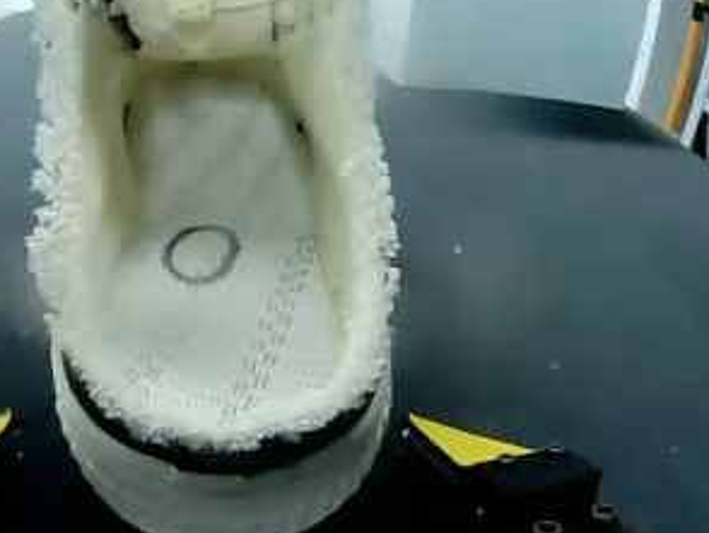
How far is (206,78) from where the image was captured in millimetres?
146

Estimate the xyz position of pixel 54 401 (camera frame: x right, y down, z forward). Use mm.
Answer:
(-74, 36, 109)

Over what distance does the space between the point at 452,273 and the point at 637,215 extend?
0.16 m

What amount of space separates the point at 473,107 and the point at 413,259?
0.686 ft

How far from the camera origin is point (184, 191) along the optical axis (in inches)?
5.30

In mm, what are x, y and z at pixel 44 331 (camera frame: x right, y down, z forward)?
(-88, 20, 126)

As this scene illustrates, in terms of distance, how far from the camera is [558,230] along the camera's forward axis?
0.23 meters

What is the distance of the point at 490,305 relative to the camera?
0.18 metres

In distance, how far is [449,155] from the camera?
275mm

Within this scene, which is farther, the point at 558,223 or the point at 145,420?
the point at 558,223

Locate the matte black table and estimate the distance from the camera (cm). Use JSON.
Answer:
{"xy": [604, 280], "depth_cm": 20.5}

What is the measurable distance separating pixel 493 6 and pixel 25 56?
0.38 metres

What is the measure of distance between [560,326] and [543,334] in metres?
0.01

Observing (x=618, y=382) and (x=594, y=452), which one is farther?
(x=618, y=382)

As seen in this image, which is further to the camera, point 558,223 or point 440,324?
point 558,223

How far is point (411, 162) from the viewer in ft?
0.84

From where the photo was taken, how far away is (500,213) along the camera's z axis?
23.2cm

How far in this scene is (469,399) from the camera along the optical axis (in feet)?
0.47
